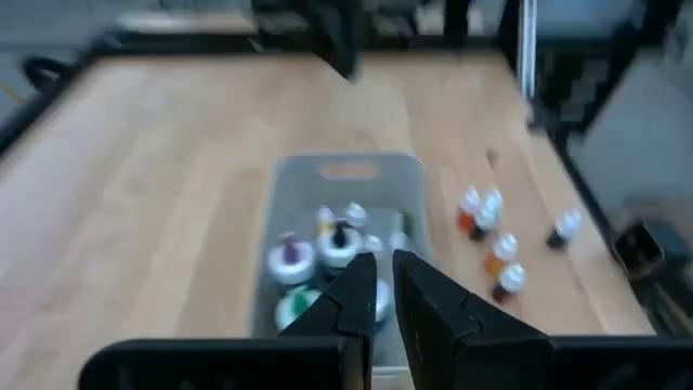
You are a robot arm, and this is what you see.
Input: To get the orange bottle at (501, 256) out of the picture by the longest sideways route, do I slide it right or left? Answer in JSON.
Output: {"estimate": "left"}
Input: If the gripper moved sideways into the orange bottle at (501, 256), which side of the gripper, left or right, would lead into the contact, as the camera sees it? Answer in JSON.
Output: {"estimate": "right"}
